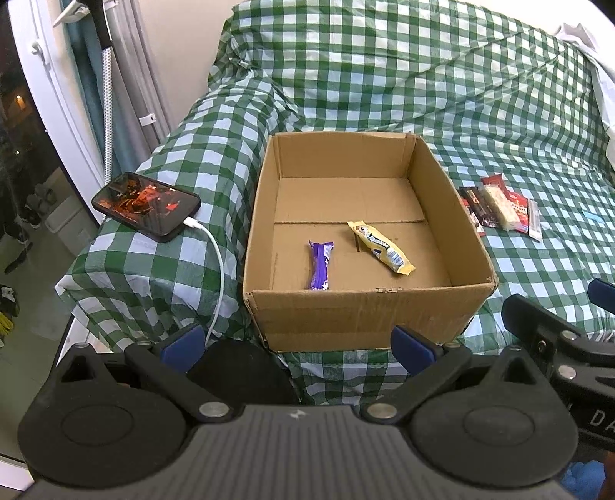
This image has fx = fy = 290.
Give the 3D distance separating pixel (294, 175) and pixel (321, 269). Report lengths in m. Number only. 0.250
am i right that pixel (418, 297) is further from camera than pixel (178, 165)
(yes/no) No
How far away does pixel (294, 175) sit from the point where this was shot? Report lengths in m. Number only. 0.548
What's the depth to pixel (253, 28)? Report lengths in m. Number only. 0.572
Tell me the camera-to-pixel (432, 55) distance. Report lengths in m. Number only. 0.561
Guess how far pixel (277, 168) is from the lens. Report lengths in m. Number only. 0.532
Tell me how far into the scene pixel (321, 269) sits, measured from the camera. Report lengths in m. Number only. 0.375
